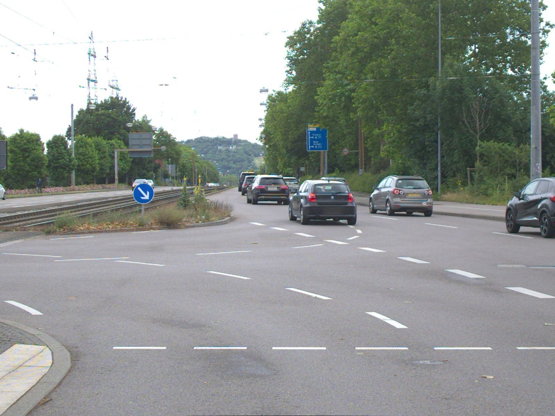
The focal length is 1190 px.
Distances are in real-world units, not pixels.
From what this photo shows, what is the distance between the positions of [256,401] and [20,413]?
1642 millimetres

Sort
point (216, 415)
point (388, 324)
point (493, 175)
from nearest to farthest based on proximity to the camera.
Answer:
point (216, 415) < point (388, 324) < point (493, 175)

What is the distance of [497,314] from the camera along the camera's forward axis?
13.8 m

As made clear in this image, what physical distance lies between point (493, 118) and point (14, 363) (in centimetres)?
5557

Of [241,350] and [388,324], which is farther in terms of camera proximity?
[388,324]

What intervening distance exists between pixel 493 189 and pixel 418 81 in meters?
12.3

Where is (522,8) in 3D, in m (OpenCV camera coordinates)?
(14.37, -11.60, 69.64)

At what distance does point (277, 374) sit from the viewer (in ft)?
31.4

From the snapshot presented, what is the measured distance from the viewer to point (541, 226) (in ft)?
104

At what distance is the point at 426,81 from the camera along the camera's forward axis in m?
66.9

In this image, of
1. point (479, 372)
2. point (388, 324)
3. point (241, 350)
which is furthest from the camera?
point (388, 324)

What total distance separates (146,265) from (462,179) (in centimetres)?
4425

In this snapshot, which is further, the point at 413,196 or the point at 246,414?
the point at 413,196

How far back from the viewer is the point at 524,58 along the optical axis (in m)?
68.9

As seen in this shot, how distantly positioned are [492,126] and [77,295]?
50.3m

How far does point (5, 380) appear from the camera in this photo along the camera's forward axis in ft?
29.7

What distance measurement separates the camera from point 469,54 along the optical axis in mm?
66237

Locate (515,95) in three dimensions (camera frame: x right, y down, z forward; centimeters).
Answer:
(1248, -584, 6236)

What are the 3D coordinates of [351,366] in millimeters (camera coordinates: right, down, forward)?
(629, 1338, 10084)

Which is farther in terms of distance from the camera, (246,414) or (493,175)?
(493,175)

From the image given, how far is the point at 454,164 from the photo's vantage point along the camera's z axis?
67.0 meters

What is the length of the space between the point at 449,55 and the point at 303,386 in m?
58.4

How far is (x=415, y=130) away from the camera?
69.6 metres
